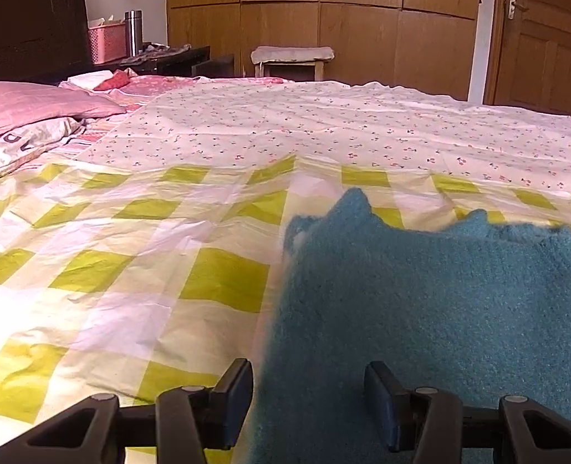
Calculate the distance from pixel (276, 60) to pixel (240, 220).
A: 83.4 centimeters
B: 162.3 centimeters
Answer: B
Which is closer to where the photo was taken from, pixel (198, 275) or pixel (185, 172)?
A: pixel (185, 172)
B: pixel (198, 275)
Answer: B
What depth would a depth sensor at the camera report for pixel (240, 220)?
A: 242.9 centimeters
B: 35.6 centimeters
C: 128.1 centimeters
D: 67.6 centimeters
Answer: B
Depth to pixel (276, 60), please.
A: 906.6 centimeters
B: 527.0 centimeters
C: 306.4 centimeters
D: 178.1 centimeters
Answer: D
